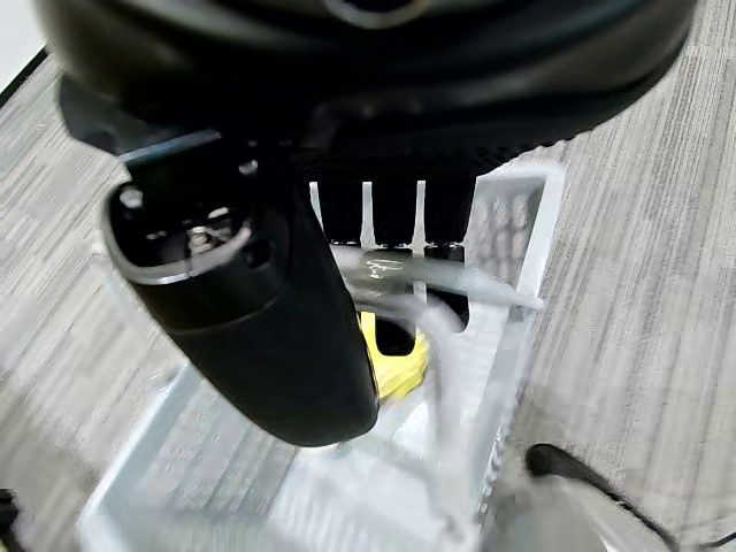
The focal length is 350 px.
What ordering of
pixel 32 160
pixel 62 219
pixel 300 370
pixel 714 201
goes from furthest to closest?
pixel 32 160 > pixel 62 219 > pixel 714 201 > pixel 300 370

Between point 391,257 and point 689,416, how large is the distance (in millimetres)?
638

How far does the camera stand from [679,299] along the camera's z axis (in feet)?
1.857

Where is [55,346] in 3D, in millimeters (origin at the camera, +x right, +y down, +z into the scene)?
(-879, 169, 974)

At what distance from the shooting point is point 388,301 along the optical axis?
0.113 m

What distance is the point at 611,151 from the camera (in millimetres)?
711

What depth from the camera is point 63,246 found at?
1.168 metres

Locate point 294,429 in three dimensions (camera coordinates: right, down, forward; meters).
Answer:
(-0.016, 0.032, 0.078)

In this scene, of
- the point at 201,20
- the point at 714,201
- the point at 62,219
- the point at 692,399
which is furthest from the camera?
the point at 62,219

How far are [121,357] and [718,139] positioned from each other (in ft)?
4.607

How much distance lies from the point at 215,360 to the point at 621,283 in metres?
0.714

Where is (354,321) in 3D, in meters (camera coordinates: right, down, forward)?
(-0.003, 0.007, 0.074)

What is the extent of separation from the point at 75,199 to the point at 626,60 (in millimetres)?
1686

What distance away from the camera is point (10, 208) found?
55.24 inches

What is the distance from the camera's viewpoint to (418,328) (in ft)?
0.387

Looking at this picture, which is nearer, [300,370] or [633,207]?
[300,370]

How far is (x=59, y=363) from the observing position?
94.1 cm

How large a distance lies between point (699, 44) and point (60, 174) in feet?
6.860

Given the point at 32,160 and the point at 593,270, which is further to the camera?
the point at 32,160

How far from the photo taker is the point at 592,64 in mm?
49

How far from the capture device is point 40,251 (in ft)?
3.938

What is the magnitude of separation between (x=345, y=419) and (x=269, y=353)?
1.13 inches

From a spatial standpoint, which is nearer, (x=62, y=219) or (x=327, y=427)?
(x=327, y=427)
